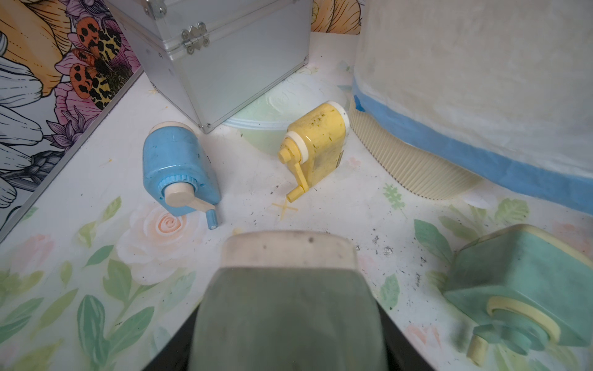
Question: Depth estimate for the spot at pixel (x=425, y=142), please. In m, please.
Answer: Its depth is about 0.201m.

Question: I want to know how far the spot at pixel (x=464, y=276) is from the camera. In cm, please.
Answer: Roughly 19.3cm.

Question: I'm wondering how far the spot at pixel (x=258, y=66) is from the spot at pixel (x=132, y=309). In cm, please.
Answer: Straight line: 33.2cm.

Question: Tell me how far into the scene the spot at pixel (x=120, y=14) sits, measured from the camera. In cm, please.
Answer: Roughly 25.9cm from the viewpoint.

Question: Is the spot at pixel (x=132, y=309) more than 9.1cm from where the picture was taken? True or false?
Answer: true

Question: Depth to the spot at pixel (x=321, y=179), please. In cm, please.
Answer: It's about 28.0cm away.

